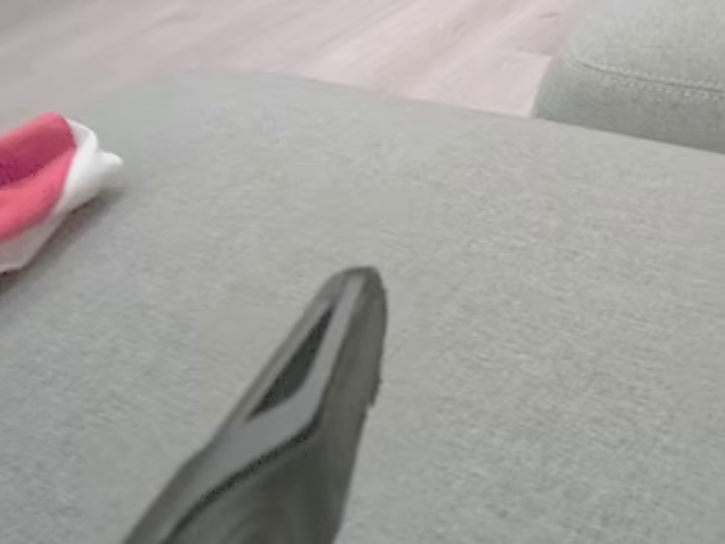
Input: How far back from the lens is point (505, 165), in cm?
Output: 43.7 centimeters.
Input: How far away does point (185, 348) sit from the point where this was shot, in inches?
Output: 14.2 inches.
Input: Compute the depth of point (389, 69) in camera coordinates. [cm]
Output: 147.7 centimeters.
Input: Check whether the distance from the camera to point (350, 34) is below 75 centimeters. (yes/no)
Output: No.
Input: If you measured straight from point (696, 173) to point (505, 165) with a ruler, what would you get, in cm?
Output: 9.2 centimeters.
